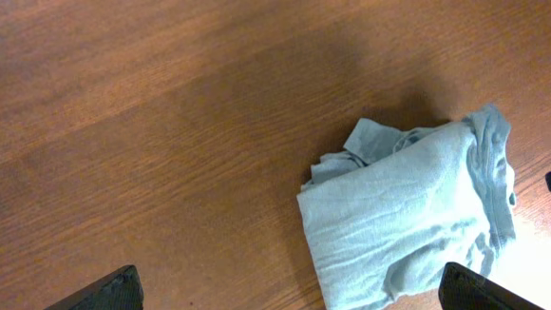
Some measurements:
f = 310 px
Along the gripper's axis, how far is the cloth @ (x=405, y=199) ahead of the jaws? Reply in plain English.
16.7 cm more.
The gripper needs to line up with the cloth @ (x=405, y=199); what side-to-side move does that take? Reply in plain English.
10.0 cm to the right, roughly.
